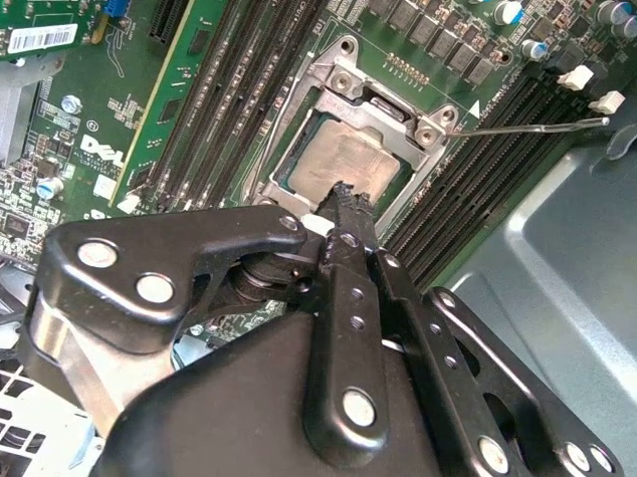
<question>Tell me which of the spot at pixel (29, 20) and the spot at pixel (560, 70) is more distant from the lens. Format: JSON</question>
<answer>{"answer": "spot at pixel (560, 70)"}</answer>
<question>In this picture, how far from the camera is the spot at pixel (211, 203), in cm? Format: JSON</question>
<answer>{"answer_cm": 20.1}</answer>
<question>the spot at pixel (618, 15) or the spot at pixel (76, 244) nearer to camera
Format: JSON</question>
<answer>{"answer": "spot at pixel (76, 244)"}</answer>
